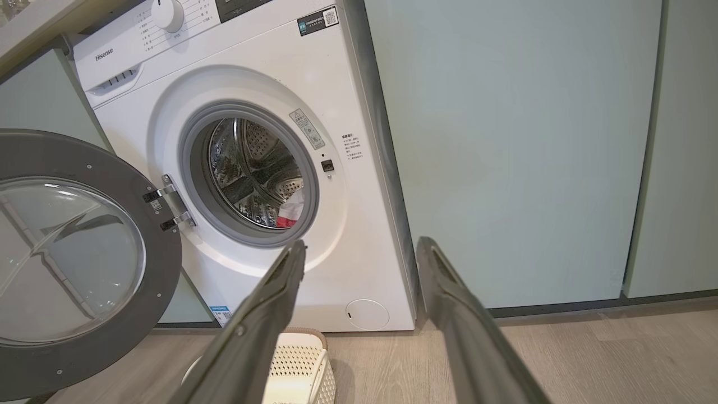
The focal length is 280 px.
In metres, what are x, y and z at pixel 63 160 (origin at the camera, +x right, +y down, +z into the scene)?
(-0.529, -0.074, 0.461)

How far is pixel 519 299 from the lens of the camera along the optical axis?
605 mm

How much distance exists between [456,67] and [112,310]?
0.79 metres

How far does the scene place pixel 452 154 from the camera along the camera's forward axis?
49.7cm

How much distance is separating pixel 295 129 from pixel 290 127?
0.01m

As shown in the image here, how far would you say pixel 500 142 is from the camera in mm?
476

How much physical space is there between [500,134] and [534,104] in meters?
0.07

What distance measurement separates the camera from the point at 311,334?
607 millimetres

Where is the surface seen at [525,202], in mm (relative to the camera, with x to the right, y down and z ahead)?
(315, 3, 513)

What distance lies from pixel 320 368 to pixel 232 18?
65.4 cm

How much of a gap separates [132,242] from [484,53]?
0.76 metres

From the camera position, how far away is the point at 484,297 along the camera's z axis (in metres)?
0.62

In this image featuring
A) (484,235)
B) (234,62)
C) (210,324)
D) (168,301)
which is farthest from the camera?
(210,324)

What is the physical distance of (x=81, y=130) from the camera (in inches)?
23.95

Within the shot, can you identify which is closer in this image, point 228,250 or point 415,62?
point 415,62

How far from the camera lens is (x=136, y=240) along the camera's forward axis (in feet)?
1.85

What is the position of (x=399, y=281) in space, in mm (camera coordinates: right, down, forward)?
(92, 187, 633)

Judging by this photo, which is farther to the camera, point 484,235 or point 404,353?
point 404,353

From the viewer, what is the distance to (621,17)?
38.2 cm

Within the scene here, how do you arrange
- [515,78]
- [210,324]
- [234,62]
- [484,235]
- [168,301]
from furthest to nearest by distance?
1. [210,324]
2. [168,301]
3. [484,235]
4. [234,62]
5. [515,78]

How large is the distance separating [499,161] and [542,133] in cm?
8.0

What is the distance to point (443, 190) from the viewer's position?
20.74 inches
